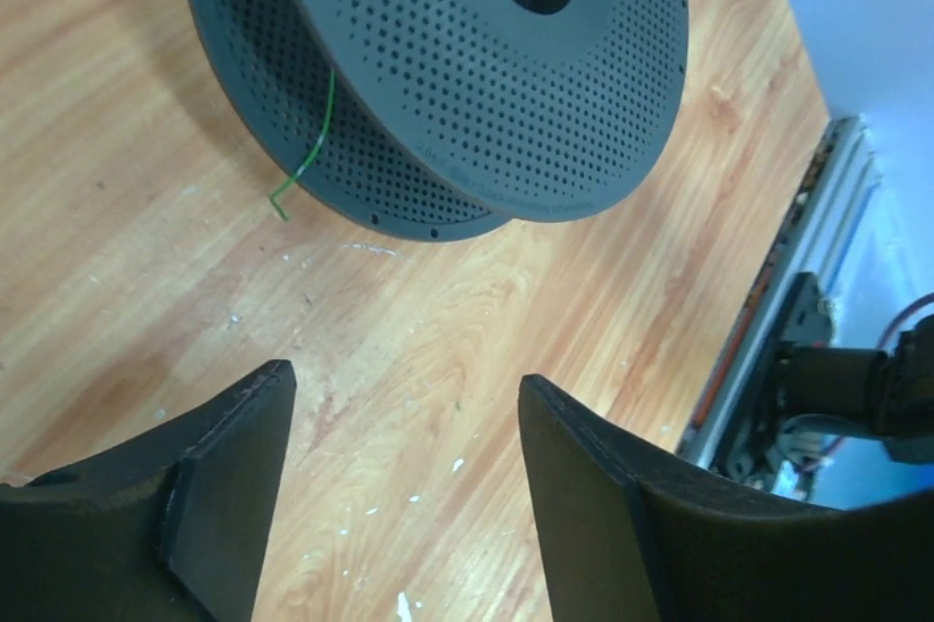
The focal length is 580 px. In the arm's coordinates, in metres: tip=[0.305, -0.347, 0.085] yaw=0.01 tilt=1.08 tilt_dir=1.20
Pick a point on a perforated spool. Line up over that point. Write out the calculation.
Perforated spool: at (364, 177)
Going straight down, the gripper lands at: (290, 372)
Offset right in the image ≈ 0.026 m
Offset up in the image ≈ 0.078 m
Image right, in the arm's axes = (cos(yaw), sin(yaw)) = (cos(0.01), sin(0.01)) = (1.000, 0.010)
Image up, in the arm's axes = (-sin(yaw), cos(yaw)) = (-0.010, 1.000)
Move = offset right × image right + offset up × image up = 0.026 × (1.000, 0.010) + 0.078 × (-0.010, 1.000) = (0.025, 0.078) m
New position = tip + move = (0.305, -0.347) + (0.025, 0.078) = (0.330, -0.269) m
Distance to move = √(0.025² + 0.078²) = 0.082 m
Lined up to begin with (within 0.02 m)? 0.082 ≥ 0.02, so no
